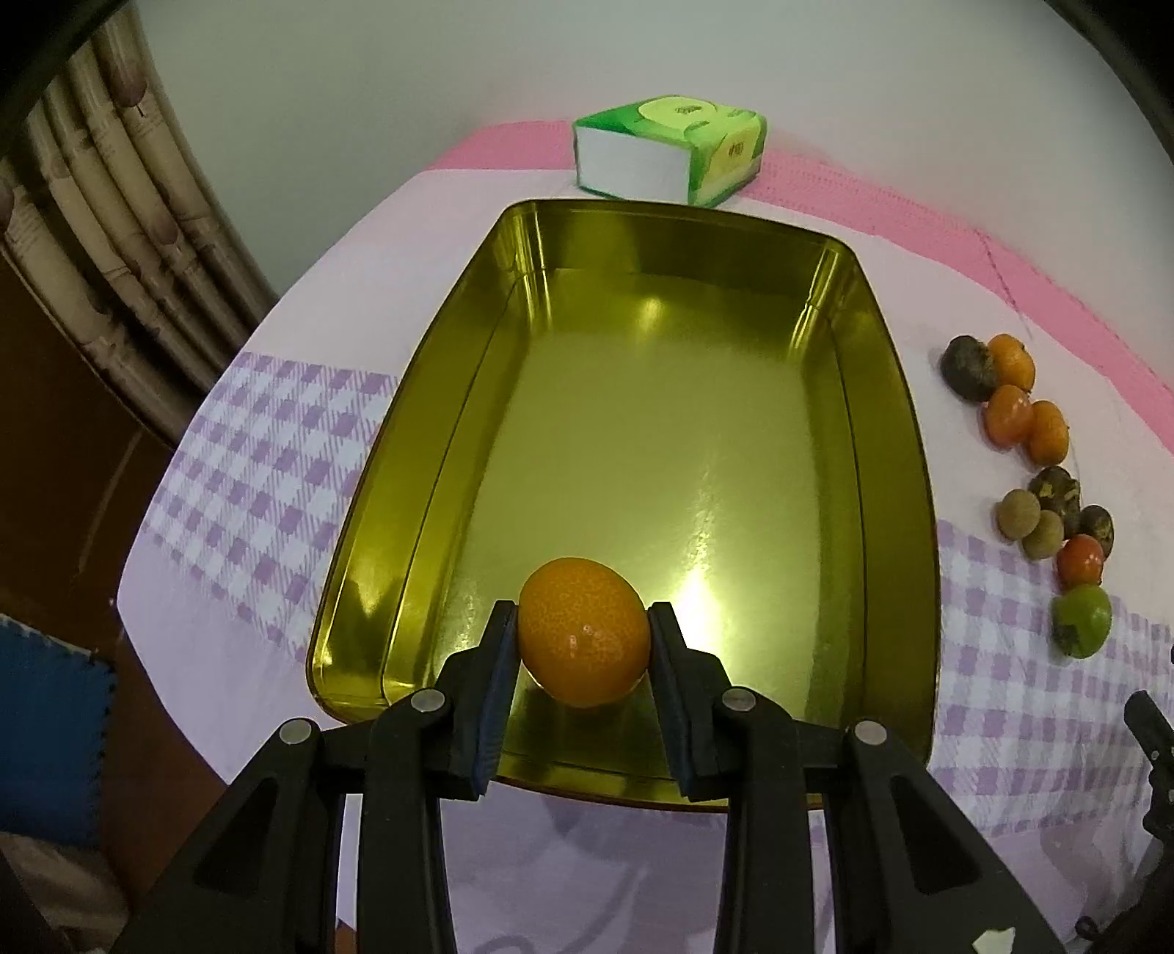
[request] Which would a tape measure from the camera show a smaller reading for, the green tissue pack or the orange at [584, 632]?
[reply] the orange
[request] First claim: the orange at [584, 632] is not nearer the camera than the green tissue pack. Second claim: the green tissue pack is not nearer the camera than the orange at [584, 632]. Which is accurate, the first claim or the second claim?
[reply] the second claim
